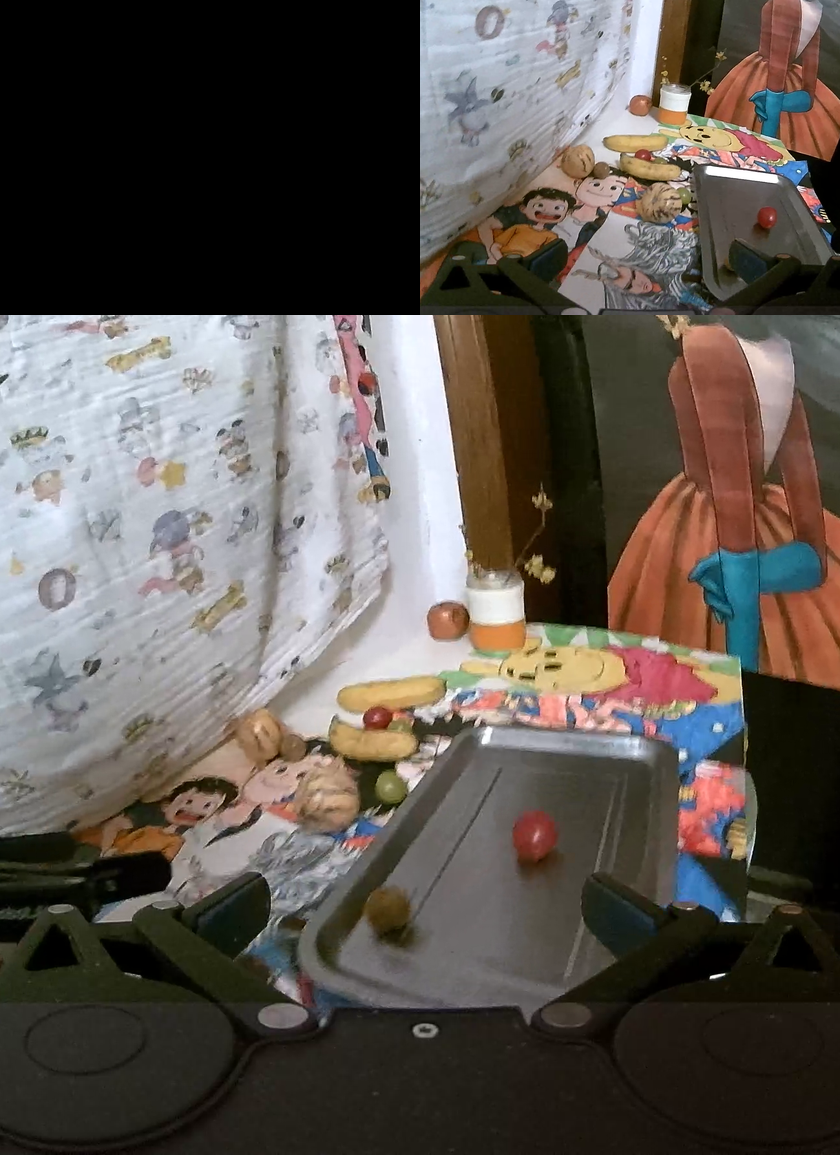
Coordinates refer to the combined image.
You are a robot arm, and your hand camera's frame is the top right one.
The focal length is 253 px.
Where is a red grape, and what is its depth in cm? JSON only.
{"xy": [644, 155], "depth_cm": 46.4}
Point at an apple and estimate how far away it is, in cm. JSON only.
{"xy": [640, 105], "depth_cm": 70.4}
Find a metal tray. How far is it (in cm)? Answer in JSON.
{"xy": [731, 189], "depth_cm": 43.3}
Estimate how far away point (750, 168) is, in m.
0.50
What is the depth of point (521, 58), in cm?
23.3
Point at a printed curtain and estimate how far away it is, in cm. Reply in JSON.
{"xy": [492, 63], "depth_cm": 19.7}
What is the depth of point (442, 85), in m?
0.15
